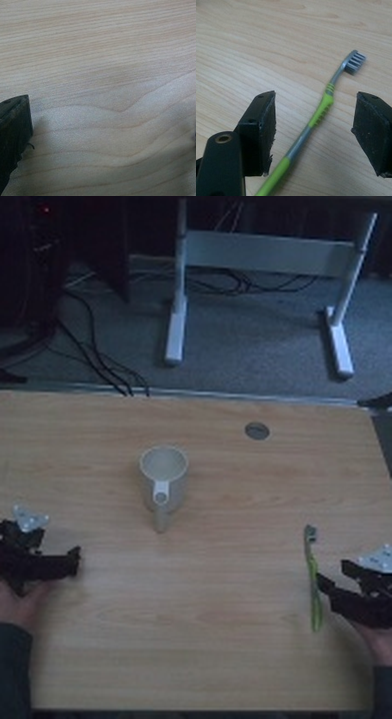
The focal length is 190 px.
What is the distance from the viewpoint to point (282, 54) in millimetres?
215

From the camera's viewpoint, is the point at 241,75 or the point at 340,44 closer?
the point at 241,75

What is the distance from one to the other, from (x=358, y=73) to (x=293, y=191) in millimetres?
133

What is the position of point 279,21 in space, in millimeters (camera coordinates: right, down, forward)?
(-19, -100, 248)

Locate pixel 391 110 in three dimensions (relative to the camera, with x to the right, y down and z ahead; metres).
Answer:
(0.043, 0.006, 0.081)

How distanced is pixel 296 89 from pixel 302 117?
0.03 metres

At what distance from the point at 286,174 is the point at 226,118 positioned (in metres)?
0.07

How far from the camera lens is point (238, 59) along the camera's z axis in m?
0.21

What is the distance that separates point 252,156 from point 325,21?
0.22 m

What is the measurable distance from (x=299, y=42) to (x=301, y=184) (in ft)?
0.51

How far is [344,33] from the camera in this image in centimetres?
23.2

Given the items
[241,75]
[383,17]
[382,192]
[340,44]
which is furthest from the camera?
[383,17]

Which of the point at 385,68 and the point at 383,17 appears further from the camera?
the point at 383,17

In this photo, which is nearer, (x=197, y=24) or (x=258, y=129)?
(x=258, y=129)

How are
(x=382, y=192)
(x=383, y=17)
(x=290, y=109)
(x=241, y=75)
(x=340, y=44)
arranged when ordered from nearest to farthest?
(x=382, y=192) < (x=290, y=109) < (x=241, y=75) < (x=340, y=44) < (x=383, y=17)

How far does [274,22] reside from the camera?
247mm

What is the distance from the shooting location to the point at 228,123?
17.0 centimetres

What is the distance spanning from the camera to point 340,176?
14.4 cm

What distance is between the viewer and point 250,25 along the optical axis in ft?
0.80

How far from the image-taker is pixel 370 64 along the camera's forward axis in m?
0.20

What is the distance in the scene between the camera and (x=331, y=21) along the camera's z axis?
0.807ft

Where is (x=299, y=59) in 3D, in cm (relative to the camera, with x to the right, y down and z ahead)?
(0.6, -4.4, 21.1)

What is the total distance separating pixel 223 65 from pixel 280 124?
98 mm
